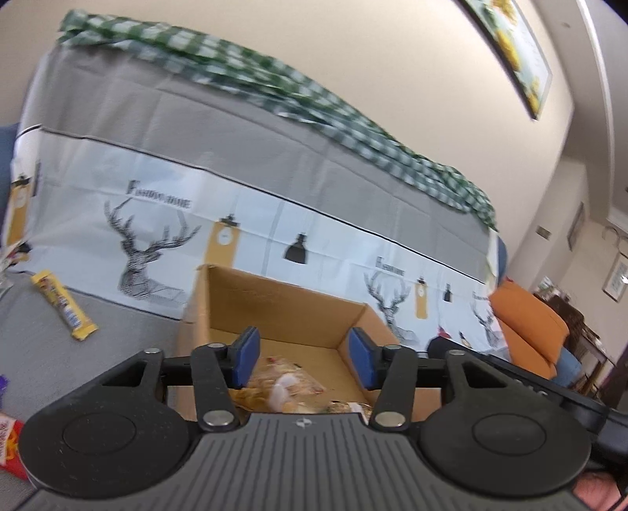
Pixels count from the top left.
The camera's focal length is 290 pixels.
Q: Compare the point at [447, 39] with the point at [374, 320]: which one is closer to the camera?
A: The point at [374, 320] is the nearer one.
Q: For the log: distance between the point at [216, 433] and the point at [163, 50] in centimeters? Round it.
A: Best guess: 59 cm.
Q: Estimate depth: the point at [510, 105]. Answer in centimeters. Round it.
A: Maybe 103 cm.
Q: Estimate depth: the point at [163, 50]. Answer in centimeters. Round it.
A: Roughly 38 cm.
